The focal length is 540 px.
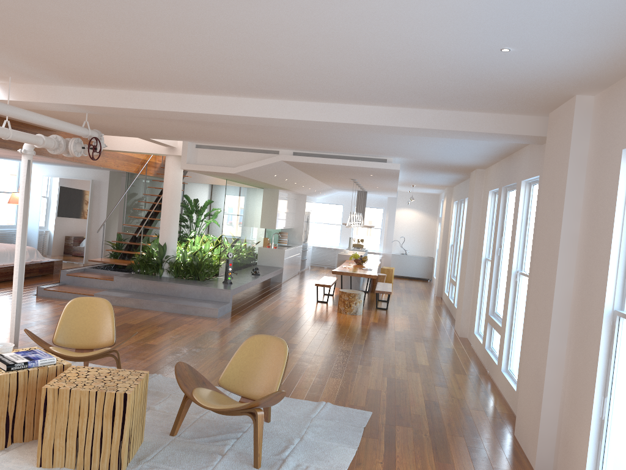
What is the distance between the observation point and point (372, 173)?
9.15 m

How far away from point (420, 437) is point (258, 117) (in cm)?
321

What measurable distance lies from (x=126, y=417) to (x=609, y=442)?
3.00 m

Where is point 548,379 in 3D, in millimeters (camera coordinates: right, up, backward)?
(1748, -1075, -4031)

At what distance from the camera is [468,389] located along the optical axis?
5.95m

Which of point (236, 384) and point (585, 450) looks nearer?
point (585, 450)

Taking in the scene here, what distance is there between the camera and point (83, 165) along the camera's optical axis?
473 inches

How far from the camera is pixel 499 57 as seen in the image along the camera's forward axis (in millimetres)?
3250

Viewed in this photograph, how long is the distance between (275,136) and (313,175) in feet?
13.4

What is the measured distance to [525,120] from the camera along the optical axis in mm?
4797

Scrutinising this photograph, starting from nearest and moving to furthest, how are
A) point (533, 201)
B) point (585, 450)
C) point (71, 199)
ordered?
point (585, 450) → point (533, 201) → point (71, 199)

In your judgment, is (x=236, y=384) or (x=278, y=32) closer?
(x=278, y=32)

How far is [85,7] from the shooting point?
3.04 metres

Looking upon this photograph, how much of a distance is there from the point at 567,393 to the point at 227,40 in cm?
337

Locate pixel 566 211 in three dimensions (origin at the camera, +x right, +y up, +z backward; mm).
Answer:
(1861, 173, -3981)

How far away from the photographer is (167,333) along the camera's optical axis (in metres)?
7.21

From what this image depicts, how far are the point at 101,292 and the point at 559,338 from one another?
7.24m

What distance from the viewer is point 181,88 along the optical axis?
197 inches

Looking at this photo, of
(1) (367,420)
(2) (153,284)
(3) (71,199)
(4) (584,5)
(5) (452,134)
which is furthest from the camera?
(3) (71,199)

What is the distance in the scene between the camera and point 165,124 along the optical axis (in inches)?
269

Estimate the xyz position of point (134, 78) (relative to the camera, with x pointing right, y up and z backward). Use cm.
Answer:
(-157, 137, -475)

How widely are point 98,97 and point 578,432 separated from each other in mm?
5050

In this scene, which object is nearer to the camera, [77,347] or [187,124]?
[77,347]
